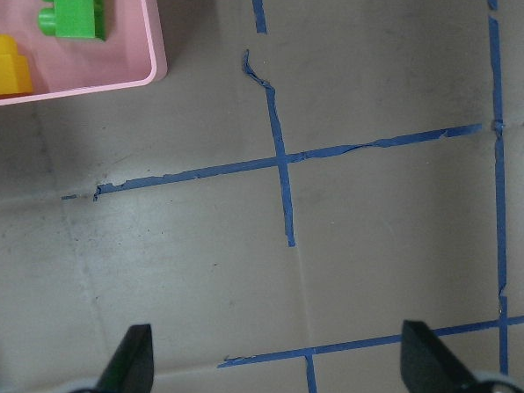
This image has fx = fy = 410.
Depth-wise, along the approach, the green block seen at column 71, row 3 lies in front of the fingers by 9.9 in.
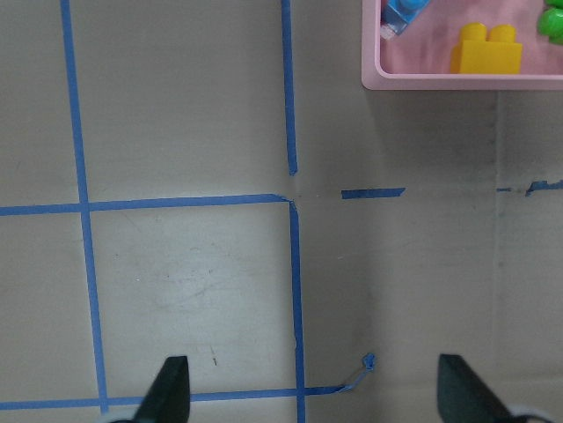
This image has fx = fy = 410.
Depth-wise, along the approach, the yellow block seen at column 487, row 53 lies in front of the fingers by 11.5 in.
